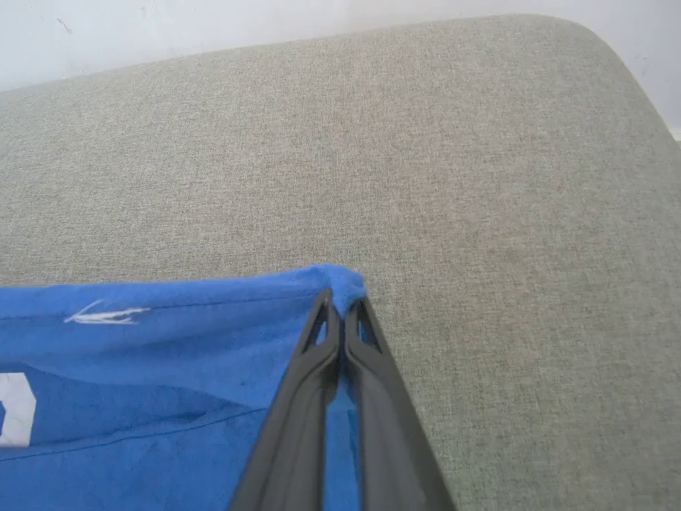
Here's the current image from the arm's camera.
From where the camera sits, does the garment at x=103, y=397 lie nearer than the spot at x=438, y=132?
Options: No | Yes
Yes
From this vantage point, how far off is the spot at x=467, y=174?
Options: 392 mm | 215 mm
215 mm
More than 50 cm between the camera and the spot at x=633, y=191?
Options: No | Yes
No
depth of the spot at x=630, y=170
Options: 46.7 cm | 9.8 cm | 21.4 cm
21.4 cm
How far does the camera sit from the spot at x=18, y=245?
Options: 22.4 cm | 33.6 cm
22.4 cm
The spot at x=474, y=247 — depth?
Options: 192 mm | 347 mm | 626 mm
192 mm
